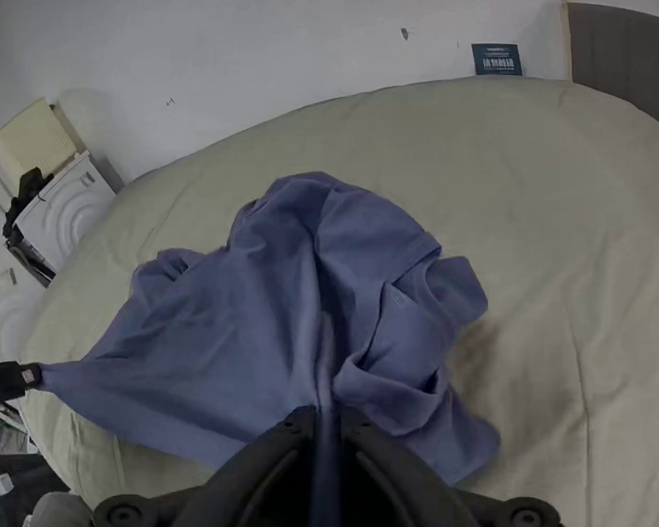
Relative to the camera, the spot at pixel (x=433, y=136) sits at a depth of 40 centimeters.
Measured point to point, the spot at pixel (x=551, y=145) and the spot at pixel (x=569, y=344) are 33 centimeters apart.
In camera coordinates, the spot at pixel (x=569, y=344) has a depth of 14 centimeters.
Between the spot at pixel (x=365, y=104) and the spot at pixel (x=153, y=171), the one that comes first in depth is the spot at pixel (x=365, y=104).
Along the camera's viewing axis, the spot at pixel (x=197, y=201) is 53 centimeters out.
